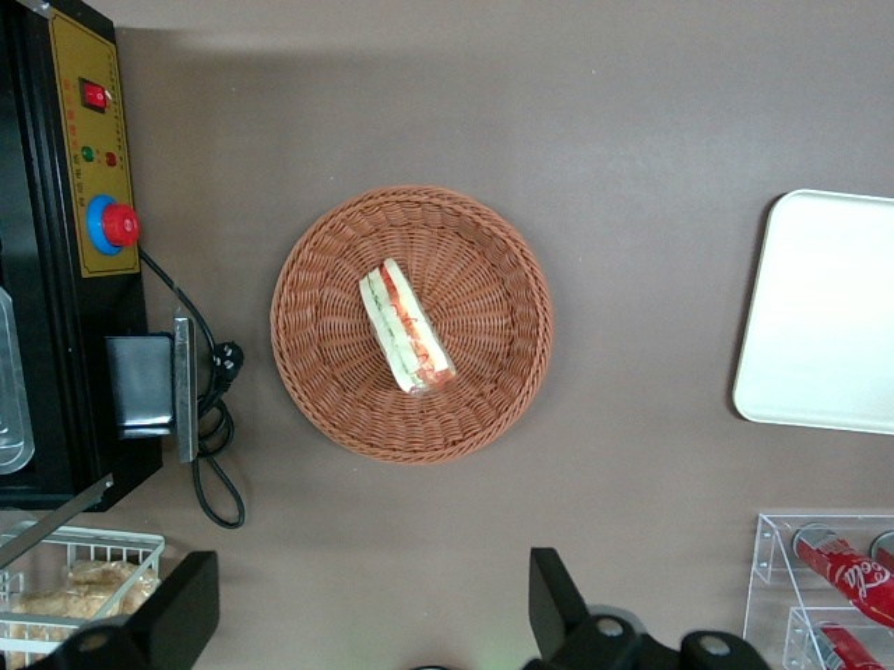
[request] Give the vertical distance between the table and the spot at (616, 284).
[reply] 0.0 inches
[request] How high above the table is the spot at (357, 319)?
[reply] 0.6 inches
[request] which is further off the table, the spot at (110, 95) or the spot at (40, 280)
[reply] the spot at (40, 280)
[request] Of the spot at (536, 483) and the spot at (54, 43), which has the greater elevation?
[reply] the spot at (54, 43)
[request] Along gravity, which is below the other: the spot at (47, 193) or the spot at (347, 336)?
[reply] the spot at (347, 336)
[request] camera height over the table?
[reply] 24.0 inches
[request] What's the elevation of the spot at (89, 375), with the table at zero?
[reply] 4.6 inches
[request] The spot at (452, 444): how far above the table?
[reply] 1.9 inches
